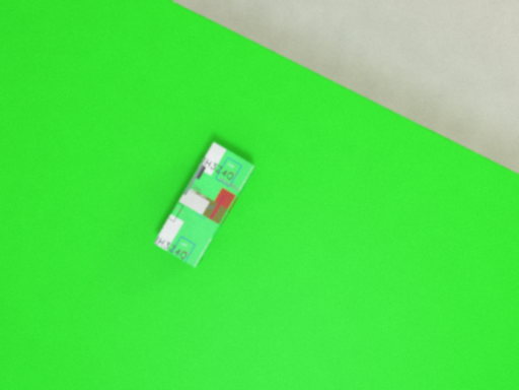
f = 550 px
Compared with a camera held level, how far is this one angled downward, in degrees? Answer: 87
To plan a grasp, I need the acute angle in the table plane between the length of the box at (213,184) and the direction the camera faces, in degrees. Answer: 31
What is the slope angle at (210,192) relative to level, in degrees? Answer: 0
